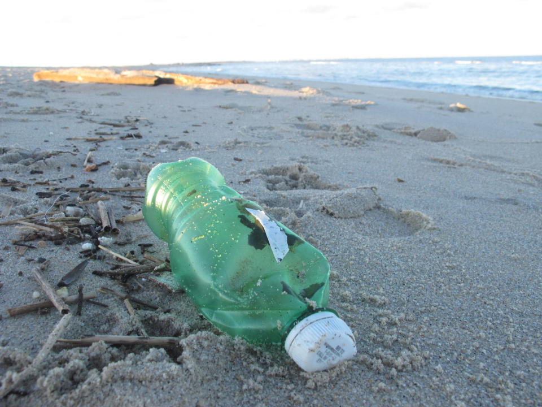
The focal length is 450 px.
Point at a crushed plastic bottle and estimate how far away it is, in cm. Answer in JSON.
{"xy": [244, 265], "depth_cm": 23.4}
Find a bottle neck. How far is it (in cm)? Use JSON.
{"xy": [302, 317], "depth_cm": 21.0}
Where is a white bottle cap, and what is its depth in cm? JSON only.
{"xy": [320, 342], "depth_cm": 19.7}
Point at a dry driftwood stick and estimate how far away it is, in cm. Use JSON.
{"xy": [125, 341], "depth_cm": 22.5}
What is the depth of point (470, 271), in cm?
31.2
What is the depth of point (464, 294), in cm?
28.5
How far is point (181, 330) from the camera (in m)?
0.242
